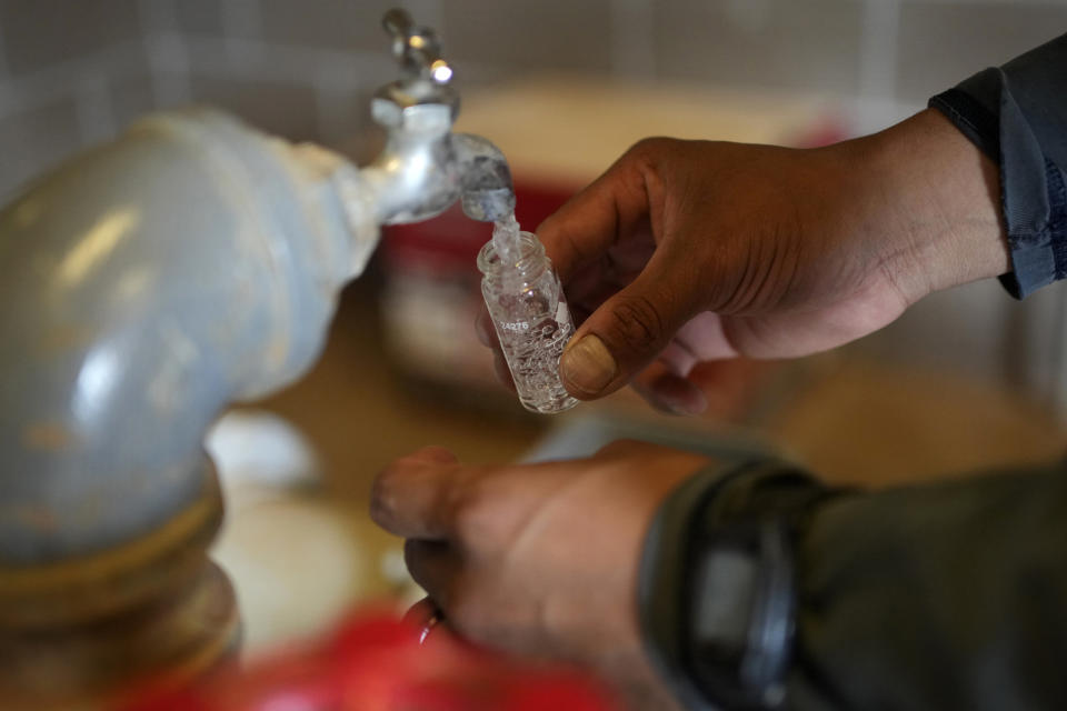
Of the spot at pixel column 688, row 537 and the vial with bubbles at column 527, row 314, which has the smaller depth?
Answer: the spot at pixel column 688, row 537
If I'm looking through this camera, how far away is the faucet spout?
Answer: approx. 50.6 cm
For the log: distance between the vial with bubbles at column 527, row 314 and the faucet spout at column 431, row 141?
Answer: approx. 8.2 cm
